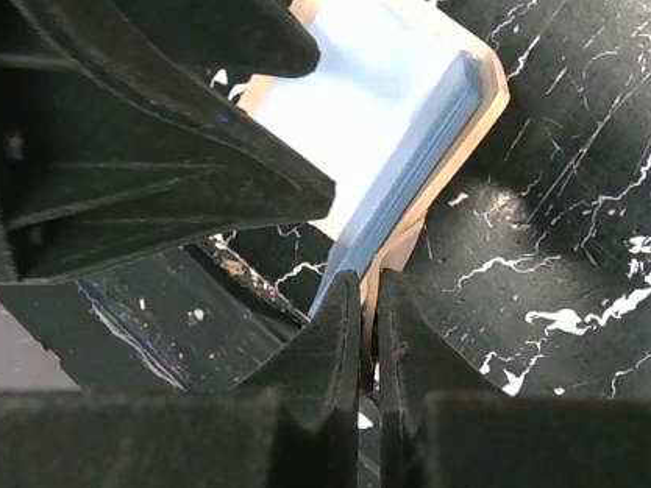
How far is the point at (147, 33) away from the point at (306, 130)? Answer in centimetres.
8.9 cm
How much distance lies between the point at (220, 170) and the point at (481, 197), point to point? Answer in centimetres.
12.5 cm
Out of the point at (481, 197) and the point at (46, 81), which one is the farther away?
the point at (481, 197)
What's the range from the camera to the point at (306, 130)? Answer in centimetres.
25.8 cm
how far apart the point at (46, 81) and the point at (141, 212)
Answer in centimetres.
4.4 cm
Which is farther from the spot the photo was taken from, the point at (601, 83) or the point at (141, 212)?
the point at (601, 83)
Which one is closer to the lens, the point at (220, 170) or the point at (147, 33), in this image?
the point at (220, 170)
